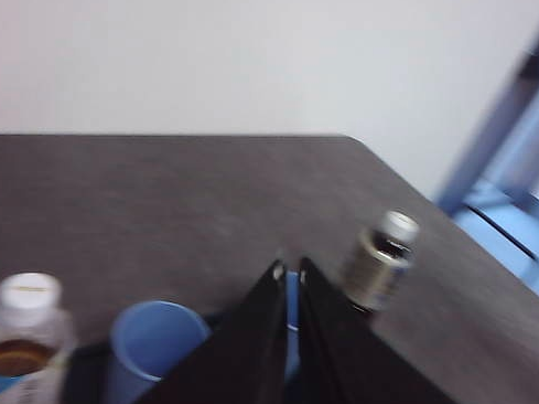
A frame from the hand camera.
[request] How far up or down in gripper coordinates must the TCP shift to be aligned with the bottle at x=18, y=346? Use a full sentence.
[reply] In the gripper's own frame, the vertical correction needed to align with the bottle at x=18, y=346 is 15.2 centimeters down.
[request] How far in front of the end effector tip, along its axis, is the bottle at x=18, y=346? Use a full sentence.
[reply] In the gripper's forward direction, the gap from the tips to the bottle at x=18, y=346 measures 14.8 centimeters.
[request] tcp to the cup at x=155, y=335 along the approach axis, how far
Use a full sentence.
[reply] Along where the gripper points, the separation between its tips and the cup at x=155, y=335 is 28.1 centimeters.
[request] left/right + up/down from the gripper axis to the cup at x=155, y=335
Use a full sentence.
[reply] The gripper is lined up with the cup at x=155, y=335 once it moves 13.1 centimeters left and 25.6 centimeters down.
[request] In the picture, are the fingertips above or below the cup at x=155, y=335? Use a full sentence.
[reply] In the picture, the fingertips are above the cup at x=155, y=335.
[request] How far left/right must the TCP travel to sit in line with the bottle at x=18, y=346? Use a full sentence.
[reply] Seen from the wrist camera, the bottle at x=18, y=346 is offset from the fingertips by 17.3 centimeters left.
